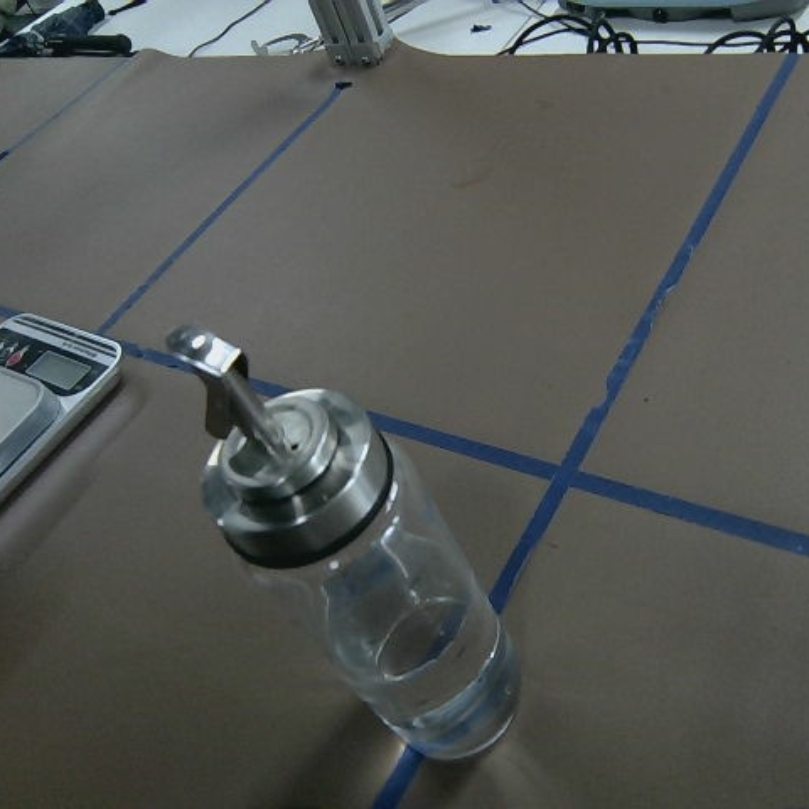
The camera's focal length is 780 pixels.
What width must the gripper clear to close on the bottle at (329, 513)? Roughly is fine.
Best guess: 6 cm.
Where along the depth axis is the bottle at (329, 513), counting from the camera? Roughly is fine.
I'd say 21 cm.
